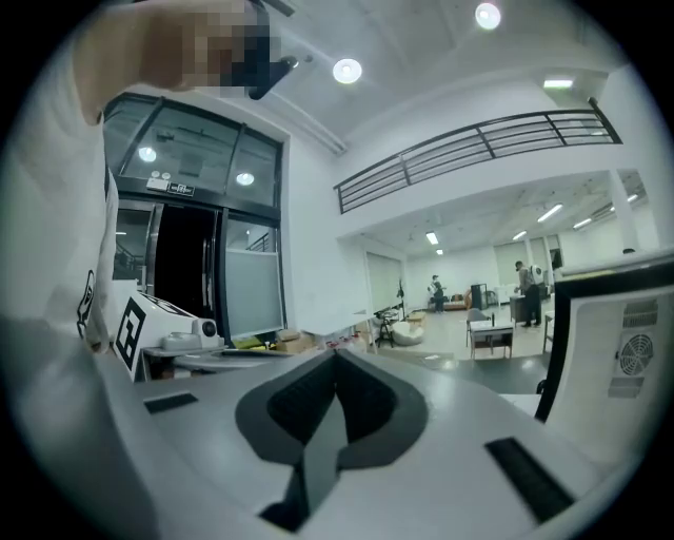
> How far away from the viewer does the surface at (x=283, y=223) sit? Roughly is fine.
2.6 m
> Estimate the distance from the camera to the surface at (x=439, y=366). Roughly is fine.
1.9 m
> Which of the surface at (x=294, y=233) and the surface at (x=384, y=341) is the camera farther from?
The surface at (x=384, y=341)
